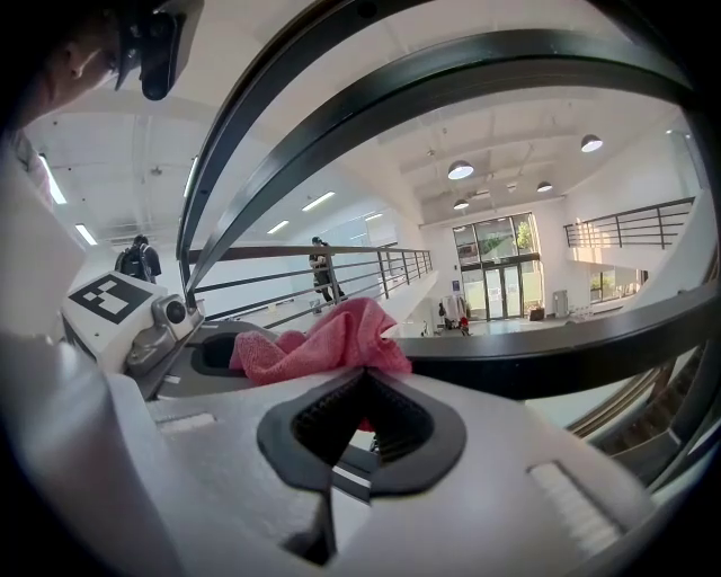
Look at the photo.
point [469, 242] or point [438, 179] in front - Point [438, 179].
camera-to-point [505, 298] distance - 5.95 m.
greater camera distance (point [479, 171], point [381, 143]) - Point [479, 171].
